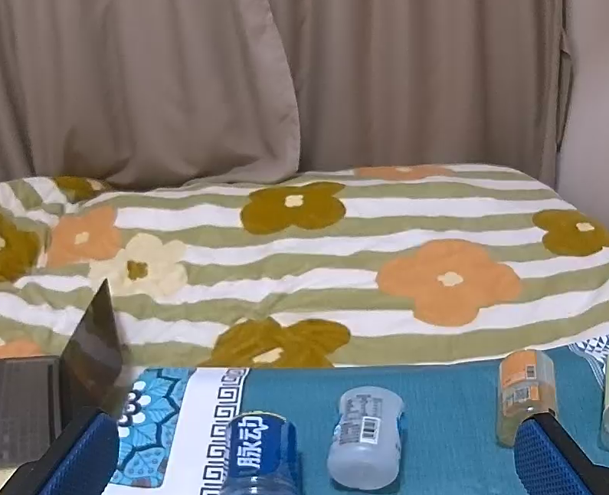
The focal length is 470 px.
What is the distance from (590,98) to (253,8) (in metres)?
1.004

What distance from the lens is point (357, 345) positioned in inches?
30.89

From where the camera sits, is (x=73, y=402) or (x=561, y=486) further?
(x=73, y=402)

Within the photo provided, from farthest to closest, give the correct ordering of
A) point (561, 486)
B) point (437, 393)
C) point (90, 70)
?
point (90, 70)
point (437, 393)
point (561, 486)

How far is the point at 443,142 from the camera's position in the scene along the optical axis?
58.95 inches

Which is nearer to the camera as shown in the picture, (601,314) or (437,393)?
(437,393)

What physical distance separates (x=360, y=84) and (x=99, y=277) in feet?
3.112

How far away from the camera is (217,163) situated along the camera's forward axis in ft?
4.740

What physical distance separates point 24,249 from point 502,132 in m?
1.522

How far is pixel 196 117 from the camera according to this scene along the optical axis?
136.1 cm

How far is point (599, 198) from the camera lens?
47.64 inches

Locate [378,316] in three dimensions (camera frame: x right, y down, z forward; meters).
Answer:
(0.134, 0.124, 0.847)

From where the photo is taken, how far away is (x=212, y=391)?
1.561 feet

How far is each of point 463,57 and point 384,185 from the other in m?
0.529

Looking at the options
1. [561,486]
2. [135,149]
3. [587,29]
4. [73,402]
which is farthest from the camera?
[135,149]

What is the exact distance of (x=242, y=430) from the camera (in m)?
0.361

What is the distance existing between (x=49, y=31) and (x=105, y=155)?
47.7 centimetres

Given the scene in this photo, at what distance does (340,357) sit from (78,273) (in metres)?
0.668

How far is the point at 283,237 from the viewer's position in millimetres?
1085

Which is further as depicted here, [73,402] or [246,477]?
[73,402]

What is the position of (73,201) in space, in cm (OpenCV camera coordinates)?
(-73.0, -15.5, 137.1)

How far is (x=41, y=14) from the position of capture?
115.2cm

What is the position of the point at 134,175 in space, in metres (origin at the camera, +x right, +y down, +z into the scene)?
(-0.575, -0.250, 1.519)
